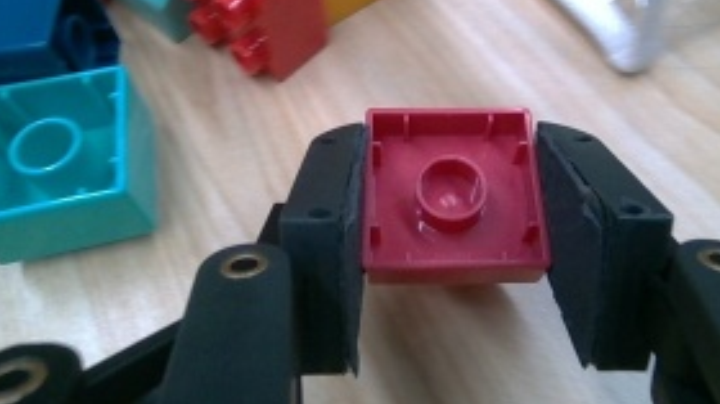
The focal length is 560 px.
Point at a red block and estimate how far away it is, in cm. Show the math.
Location: (453, 199)
Edges: (456, 111), (456, 281)
Apparent size = 281 − 111 = 170 px
Real size ≈ 2.9 cm
Depth = focal length × real size / apparent size = 560 × 2.9 / 170 = 9.6 cm
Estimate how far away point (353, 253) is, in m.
0.08
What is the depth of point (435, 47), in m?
0.15
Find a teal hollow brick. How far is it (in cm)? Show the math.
Location: (52, 173)
Edges: (31, 83), (60, 253)
Apparent size = √((60 − 31)² + (253 − 83)²) = 172 px
Real size ≈ 3.6 cm
Depth = focal length × real size / apparent size = 560 × 3.6 / 172 = 11.7 cm
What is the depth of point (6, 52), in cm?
11.1
